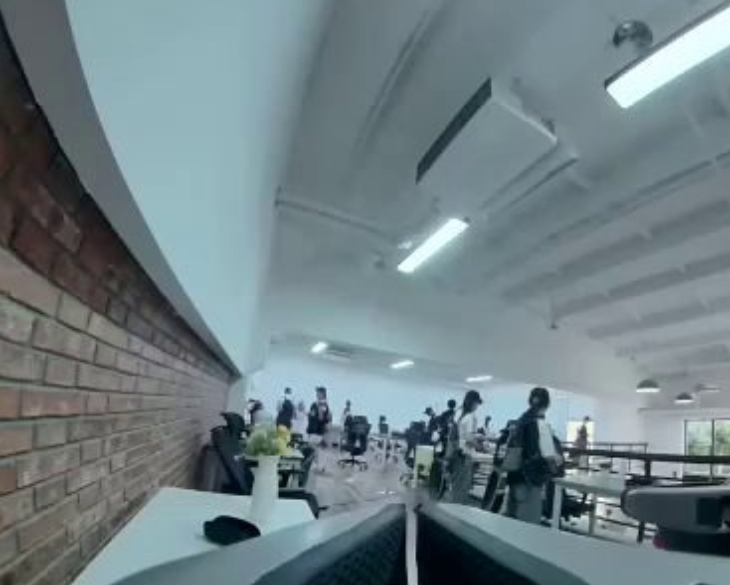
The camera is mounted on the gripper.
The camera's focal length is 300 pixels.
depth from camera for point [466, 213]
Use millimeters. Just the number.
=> 2341
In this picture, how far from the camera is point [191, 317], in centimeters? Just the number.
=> 110.0
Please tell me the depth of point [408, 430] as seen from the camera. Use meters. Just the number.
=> 4.651
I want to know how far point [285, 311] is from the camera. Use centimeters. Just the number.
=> 391.2
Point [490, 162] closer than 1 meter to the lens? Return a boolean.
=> false
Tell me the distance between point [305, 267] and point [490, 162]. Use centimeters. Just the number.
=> 280.7
